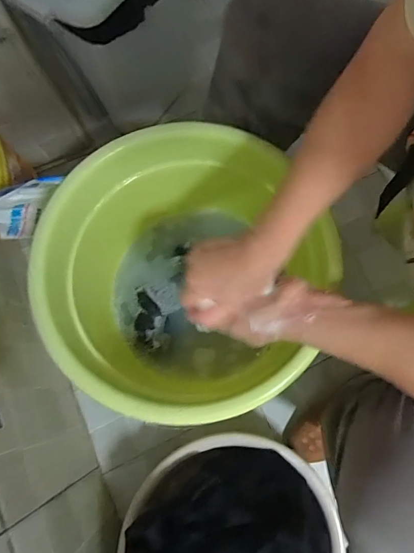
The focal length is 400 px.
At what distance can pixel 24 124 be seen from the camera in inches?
28.80

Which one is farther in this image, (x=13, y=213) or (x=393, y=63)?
(x=13, y=213)

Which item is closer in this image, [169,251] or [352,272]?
[169,251]

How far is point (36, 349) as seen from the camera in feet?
2.193

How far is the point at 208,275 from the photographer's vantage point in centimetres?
39.8

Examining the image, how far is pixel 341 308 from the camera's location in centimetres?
36.4

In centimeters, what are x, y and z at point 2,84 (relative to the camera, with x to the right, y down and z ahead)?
(-31.4, -30.1, 65.5)

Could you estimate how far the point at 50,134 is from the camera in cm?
76.4

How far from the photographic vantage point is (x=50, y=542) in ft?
1.653

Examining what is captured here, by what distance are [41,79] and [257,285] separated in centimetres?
52.9

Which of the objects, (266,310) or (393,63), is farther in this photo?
(266,310)

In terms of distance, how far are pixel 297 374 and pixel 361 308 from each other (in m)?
0.117

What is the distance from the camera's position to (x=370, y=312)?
35.0 cm

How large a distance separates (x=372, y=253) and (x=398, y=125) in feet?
1.605

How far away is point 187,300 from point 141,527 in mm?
321

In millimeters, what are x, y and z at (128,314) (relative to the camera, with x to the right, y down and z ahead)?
(-122, 62, 662)

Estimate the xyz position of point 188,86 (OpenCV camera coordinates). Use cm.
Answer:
(-3.1, -36.8, 76.9)

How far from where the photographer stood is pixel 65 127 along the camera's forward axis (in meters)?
0.755

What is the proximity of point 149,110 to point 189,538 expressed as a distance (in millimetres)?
696

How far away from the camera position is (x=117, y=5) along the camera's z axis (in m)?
0.571

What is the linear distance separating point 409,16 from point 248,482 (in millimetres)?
570

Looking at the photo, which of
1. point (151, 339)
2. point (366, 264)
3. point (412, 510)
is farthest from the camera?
point (366, 264)

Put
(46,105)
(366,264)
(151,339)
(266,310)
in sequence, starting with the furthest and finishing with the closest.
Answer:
(366,264), (46,105), (151,339), (266,310)
